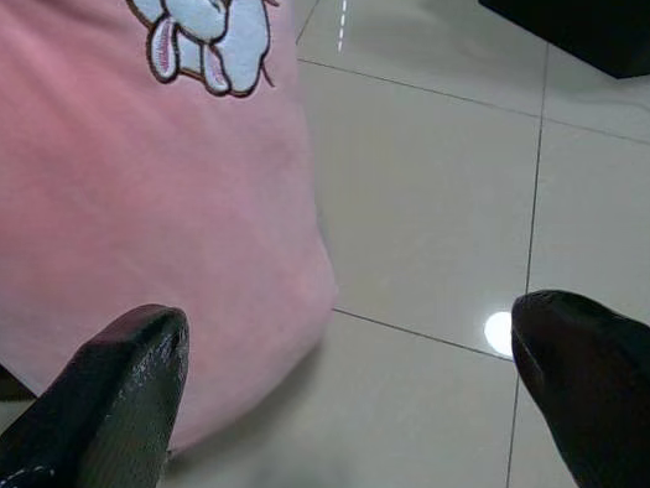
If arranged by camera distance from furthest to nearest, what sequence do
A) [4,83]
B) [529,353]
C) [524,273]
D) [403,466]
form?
[524,273] → [403,466] → [4,83] → [529,353]

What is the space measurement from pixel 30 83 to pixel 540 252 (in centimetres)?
83.9

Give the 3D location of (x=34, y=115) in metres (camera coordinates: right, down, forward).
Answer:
(-0.127, -0.056, 0.216)

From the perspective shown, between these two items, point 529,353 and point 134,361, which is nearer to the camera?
point 134,361

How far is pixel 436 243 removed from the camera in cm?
87.7

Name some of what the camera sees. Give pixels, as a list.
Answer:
- pillow [92,177]

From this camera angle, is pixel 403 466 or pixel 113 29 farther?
pixel 403 466

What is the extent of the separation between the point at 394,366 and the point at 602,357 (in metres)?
0.705

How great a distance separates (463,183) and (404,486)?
0.540 metres

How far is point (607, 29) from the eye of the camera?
1062 mm

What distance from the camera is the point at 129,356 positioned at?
0.073 meters

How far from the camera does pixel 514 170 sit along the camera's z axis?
0.967 m

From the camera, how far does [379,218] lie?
0.895 metres

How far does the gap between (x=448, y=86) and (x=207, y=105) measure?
0.900 meters

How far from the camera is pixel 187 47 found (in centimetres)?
25.8

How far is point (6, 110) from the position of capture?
21.1 centimetres

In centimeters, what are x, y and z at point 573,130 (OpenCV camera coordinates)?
(50.0, -22.8, 102.5)

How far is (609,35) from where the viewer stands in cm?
106.6
